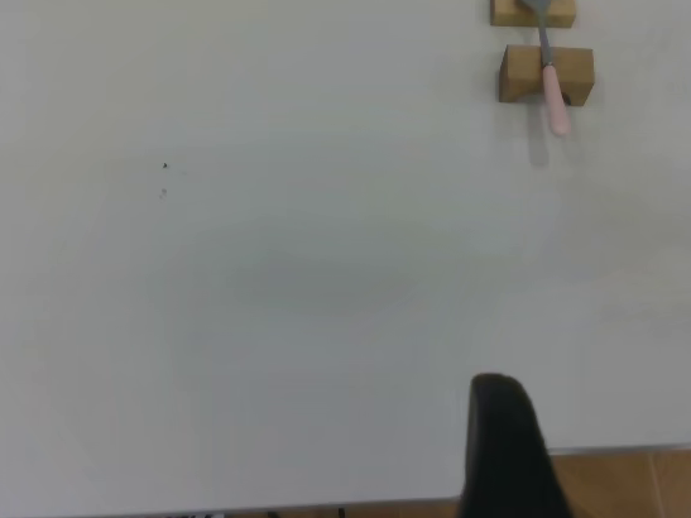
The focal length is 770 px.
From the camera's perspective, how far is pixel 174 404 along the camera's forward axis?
47.2 cm

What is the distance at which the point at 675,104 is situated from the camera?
0.561m

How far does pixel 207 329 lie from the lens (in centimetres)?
49.3

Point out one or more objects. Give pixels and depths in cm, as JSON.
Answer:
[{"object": "spoon", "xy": [547, 61], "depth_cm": 53.9}]

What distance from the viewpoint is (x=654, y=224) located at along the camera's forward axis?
0.520 m

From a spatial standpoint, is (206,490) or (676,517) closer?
(206,490)

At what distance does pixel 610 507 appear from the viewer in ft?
4.682

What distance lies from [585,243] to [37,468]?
36.8 centimetres

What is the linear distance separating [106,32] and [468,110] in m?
0.281

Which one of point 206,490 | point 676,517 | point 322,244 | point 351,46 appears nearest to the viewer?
point 206,490

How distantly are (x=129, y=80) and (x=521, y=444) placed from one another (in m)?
0.535

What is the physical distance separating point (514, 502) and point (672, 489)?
1.523 m

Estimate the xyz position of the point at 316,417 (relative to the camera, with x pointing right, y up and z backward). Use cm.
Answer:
(-1.7, -9.6, -46.7)

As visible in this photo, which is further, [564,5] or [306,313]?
[564,5]

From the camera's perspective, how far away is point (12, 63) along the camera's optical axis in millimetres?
585

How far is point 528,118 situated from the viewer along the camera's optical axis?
0.558 m

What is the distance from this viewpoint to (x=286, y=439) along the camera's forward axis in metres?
0.462

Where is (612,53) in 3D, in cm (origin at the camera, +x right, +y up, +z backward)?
(20.0, 15.5, -58.2)
